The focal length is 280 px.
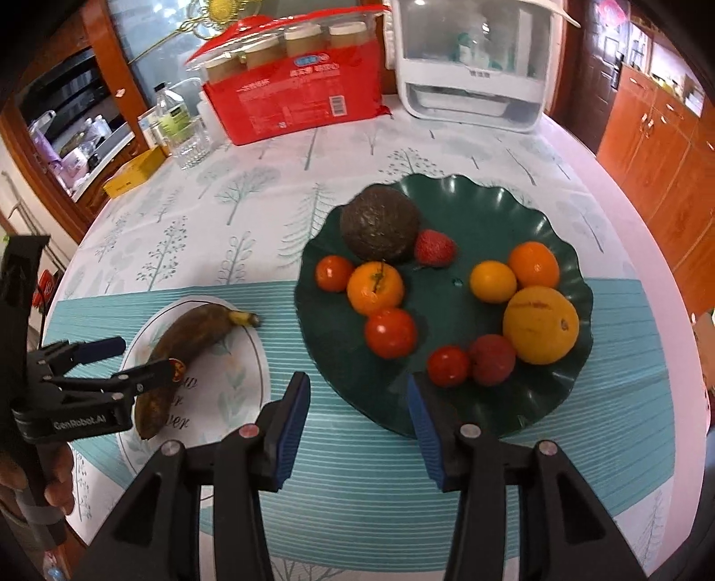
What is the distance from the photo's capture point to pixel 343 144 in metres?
0.351

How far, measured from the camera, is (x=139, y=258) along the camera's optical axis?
0.296 metres

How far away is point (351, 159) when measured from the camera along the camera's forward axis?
12.81 inches

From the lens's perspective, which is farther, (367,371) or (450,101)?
(450,101)

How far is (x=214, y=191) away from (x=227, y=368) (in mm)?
280

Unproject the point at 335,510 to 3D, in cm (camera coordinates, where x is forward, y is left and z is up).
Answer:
(14.4, 1.5, -13.4)

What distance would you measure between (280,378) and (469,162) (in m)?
0.335

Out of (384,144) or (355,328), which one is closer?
(355,328)

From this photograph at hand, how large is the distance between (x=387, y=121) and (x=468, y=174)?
19.6 cm

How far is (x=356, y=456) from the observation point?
16.2cm

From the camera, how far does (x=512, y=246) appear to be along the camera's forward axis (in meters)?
0.215

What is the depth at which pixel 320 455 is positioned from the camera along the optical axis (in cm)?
16.4

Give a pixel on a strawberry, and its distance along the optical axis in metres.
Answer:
[435,248], 0.194 metres

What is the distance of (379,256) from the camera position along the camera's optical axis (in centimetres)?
19.4

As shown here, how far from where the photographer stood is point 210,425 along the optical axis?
18.0cm

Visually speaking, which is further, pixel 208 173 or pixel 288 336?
pixel 208 173

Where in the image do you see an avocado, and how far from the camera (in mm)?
(380, 228), 186 mm

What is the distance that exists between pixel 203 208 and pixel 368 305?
0.300 meters

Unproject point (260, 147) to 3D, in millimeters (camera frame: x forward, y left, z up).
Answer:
(389, 168, 274)
